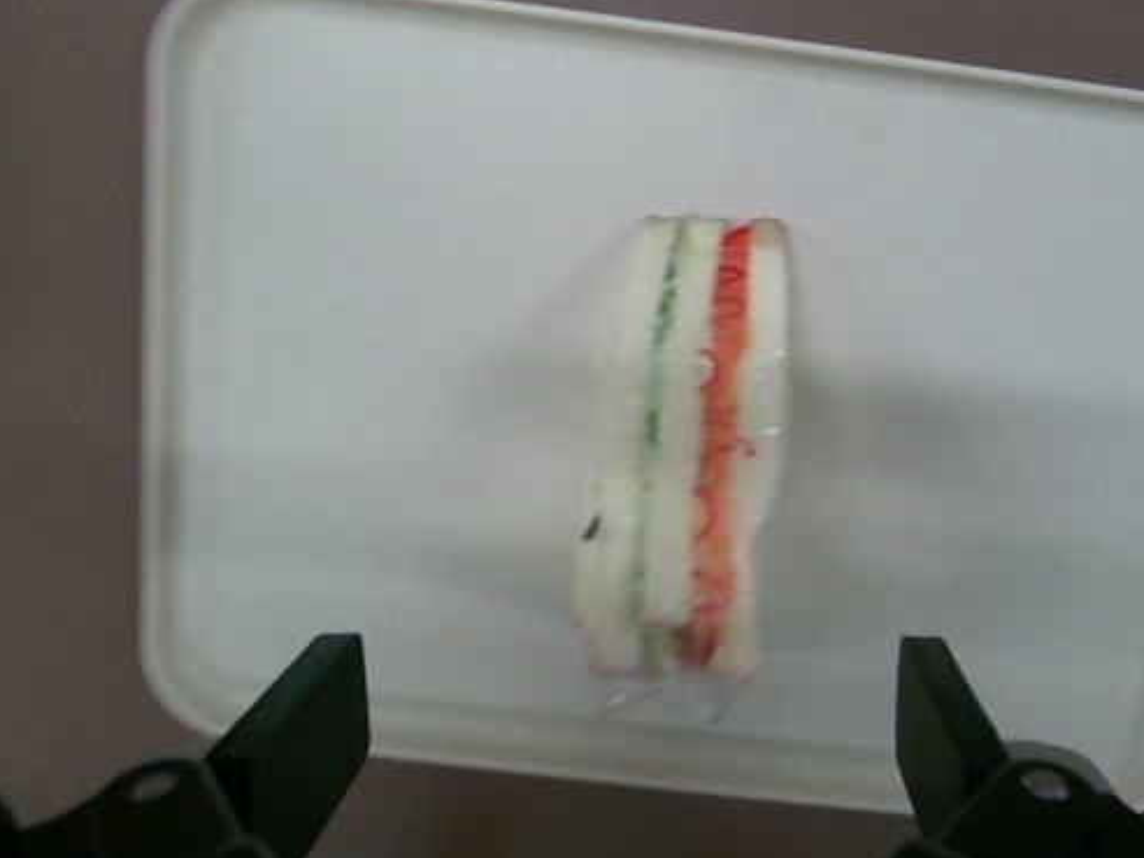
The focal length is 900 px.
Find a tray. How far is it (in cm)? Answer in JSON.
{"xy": [308, 256], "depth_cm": 30.5}
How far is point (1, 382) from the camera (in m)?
0.313
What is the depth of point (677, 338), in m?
0.267
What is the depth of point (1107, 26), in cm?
29.3
